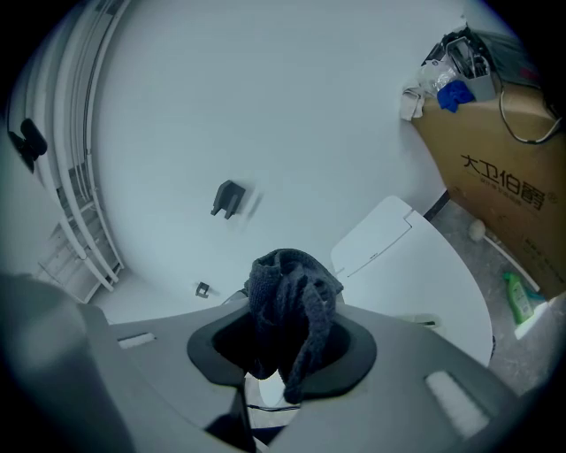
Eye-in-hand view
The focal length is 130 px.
So which is further, the surface at (x=332, y=257) or the surface at (x=334, y=157)? Tell me briefly.
Answer:
My answer is the surface at (x=332, y=257).
Which is farther away in this picture, the surface at (x=375, y=268) or the surface at (x=225, y=206)? Tell me briefly.
Answer:
The surface at (x=225, y=206), I'd say.
How far from the surface at (x=375, y=268) is the surface at (x=225, y=206), in metres? Tell me briefly.
Answer:
The distance is about 0.755 m.
Tell me the distance between the camera and the surface at (x=195, y=223). (in metres) Tell me briefly.
Answer:
Its depth is about 0.792 m.
Could you tell me how far apart the surface at (x=334, y=157) and the surface at (x=295, y=157) really are, in metres? Tell me briefly.
Answer:
Around 0.171 m, point to point.
From the camera, how far is the surface at (x=295, y=157), in metres? Tell me briefly.
Answer:
The camera is 0.536 m from the surface at (x=295, y=157).
What is the depth value of the surface at (x=233, y=111), in metres? Tell me briefly.
Answer:
It's 0.433 m away.
How far are the surface at (x=195, y=223) and the surface at (x=332, y=257) from each other, in metres? Tell me briefly.
Answer:
Estimated: 0.870 m.
